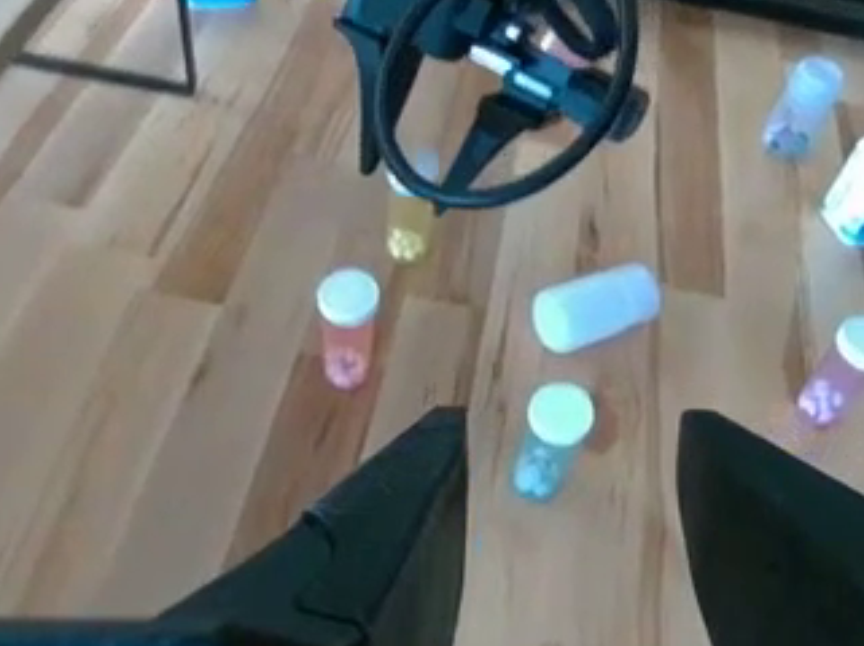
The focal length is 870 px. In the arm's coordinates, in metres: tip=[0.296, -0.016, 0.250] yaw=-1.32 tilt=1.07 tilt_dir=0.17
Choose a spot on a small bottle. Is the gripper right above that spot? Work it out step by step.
Small bottle: pixel (351, 294)
Where the gripper would land: below the image
Offset right in the image ≈ -0.052 m
Offset up in the image ≈ 0.193 m
Image right, in the arm's axes = (cos(yaw), sin(yaw)) = (cos(-1.32), sin(-1.32)) = (0.248, -0.969)
Image up, in the arm's axes = (-sin(yaw), cos(yaw)) = (0.969, 0.248)
Move = offset right · image right + offset up · image up = -0.052 · (0.248, -0.969) + 0.193 · (0.969, 0.248) = (0.174, 0.098) m
New position = tip + move = (0.296, -0.016) + (0.174, 0.098) = (0.470, 0.082) m
Length of the move = √(0.174² + 0.098²) = 0.200 m
Lined up (within 0.02 m)? 0.200 ≥ 0.02, so no
